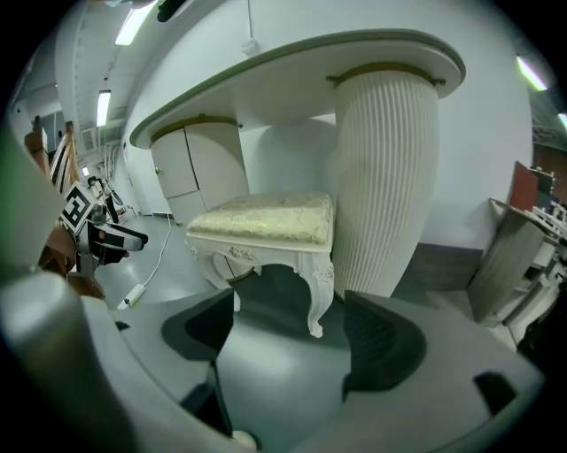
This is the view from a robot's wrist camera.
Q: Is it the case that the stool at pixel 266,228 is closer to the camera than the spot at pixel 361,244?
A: yes
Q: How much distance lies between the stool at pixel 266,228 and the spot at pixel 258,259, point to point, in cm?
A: 7.8
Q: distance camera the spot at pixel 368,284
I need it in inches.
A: 15.1
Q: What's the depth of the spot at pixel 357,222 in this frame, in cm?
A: 32.9
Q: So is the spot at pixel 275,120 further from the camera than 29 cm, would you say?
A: yes
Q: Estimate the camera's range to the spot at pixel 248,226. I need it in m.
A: 0.245
